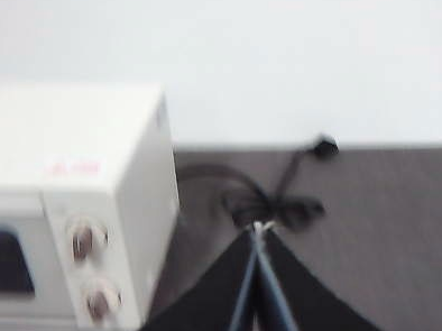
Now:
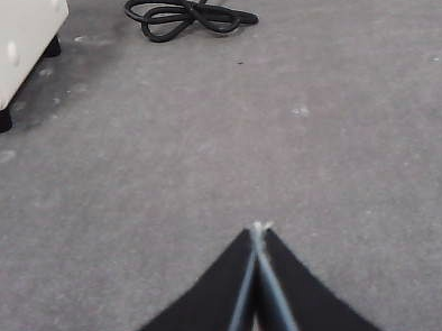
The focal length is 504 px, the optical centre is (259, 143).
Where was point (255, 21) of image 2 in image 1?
[321, 212]
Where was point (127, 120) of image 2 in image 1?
hidden
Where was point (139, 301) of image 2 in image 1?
out of view
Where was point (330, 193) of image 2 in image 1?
out of view
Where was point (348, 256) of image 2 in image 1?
out of view
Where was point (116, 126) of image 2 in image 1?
out of view
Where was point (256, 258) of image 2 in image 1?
on the gripper
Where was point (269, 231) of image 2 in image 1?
on the gripper
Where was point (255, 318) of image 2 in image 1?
on the gripper
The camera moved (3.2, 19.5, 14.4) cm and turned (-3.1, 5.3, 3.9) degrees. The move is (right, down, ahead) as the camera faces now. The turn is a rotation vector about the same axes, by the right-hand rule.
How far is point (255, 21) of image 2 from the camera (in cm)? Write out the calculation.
Same point in image 1: (321, 212)
Lens distortion: small
Without the rotation = (321, 212) rotated by (3.1, -5.3, -3.9) degrees = (277, 181)
Parallax in y = 181 − 21 = 160 px
Pixels from centre = 181 − 143 = 38 px
Depth = (focal length × move down − pixels from centre × move ahead) / parallax = (504 × 19.5 − 38 × 14.4) / 160 = (9828 − 547.2) / 160 = 9280.8 / 160 = 58.0 cm
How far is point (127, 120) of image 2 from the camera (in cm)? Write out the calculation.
Same point in image 1: hidden, so can't triangulate
Estimated depth ≈ 40.7 cm
